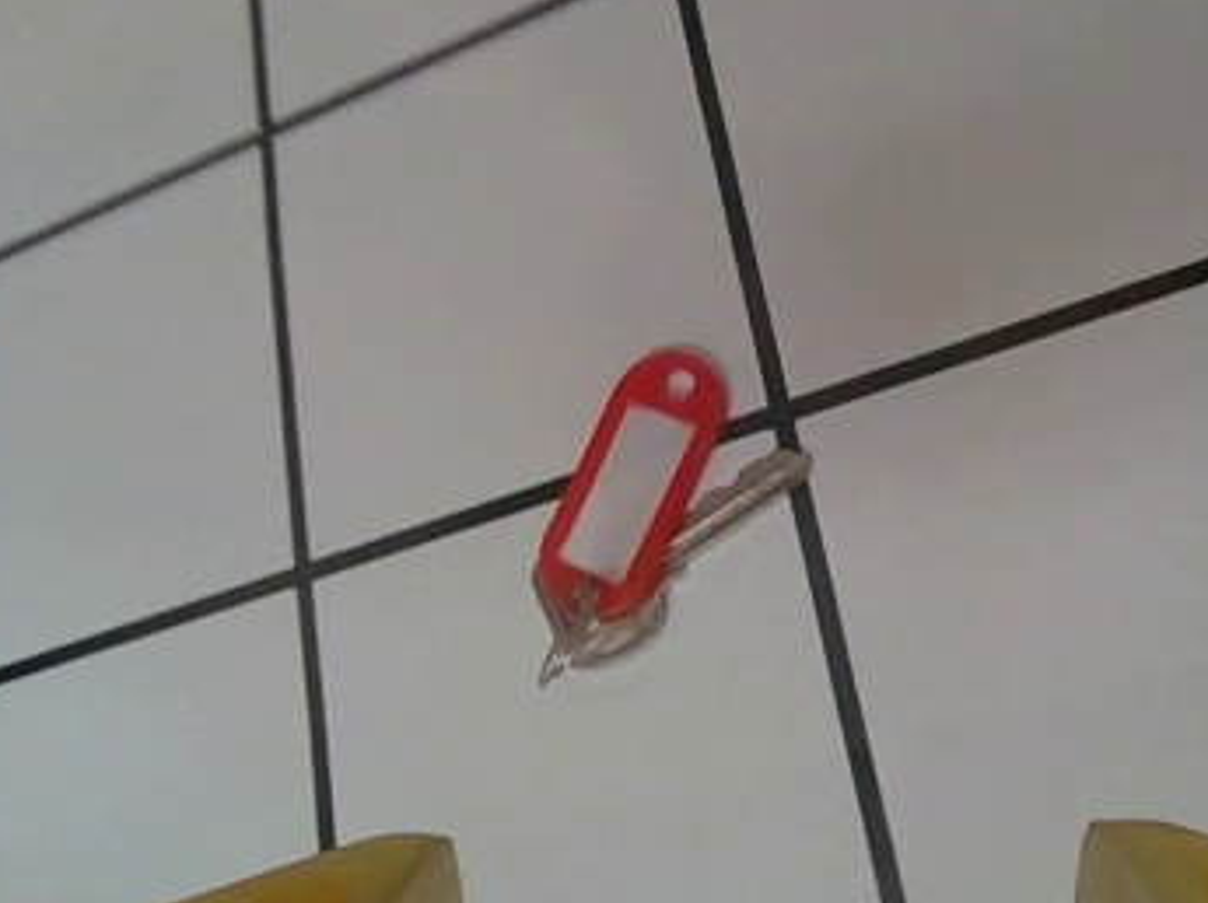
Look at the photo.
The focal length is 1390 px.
longest side of the red-edged tag: 45 mm
